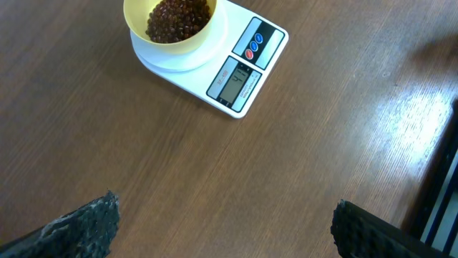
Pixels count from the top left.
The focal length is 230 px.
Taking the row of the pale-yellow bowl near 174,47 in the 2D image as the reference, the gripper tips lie below it.
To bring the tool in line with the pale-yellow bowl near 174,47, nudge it left.
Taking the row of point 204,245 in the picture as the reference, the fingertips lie above it.
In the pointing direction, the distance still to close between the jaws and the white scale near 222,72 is 26.3 centimeters.
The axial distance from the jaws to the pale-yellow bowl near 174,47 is 22.8 centimeters.
